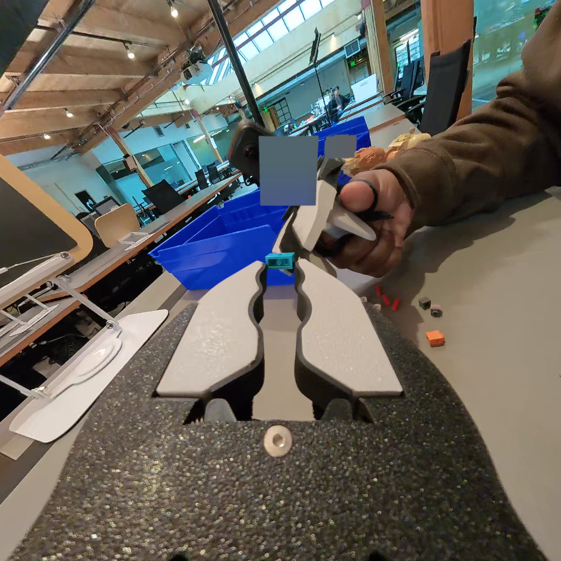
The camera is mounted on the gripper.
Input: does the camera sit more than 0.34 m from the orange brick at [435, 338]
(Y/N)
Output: N
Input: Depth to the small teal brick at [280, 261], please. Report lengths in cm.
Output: about 13.7 cm
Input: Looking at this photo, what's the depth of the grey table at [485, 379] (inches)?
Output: about 6.3 in
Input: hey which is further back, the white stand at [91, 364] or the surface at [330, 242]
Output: the white stand at [91, 364]
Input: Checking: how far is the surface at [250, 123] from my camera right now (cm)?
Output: about 21.8 cm
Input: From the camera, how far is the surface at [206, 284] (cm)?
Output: about 44.2 cm
